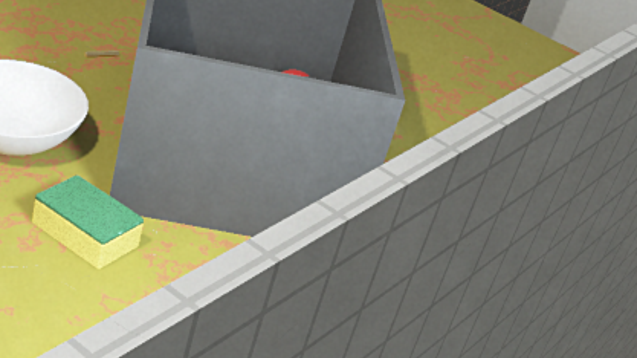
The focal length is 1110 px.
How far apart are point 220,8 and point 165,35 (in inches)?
3.63

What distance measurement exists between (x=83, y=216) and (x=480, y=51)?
953 mm

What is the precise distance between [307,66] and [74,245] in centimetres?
55.9

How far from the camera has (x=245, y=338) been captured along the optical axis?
553 millimetres

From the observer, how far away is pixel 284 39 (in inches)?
63.73

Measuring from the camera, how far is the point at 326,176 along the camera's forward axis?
1.29 meters

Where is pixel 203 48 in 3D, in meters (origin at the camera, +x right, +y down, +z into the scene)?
(-0.168, -0.193, 1.620)

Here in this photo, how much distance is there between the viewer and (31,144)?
1.29 m

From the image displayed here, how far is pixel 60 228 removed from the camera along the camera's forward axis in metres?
1.21

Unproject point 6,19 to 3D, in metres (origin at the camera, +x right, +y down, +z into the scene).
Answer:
(-0.466, -0.240, 1.621)

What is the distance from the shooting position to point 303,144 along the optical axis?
1.26 m

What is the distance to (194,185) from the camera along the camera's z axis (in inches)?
50.55

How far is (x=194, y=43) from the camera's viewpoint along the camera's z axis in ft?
5.30

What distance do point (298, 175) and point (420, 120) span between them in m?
0.45

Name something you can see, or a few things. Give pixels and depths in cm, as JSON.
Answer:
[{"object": "sponge", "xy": [87, 221], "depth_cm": 120.4}, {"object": "bowl", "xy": [12, 106], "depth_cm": 141.0}]
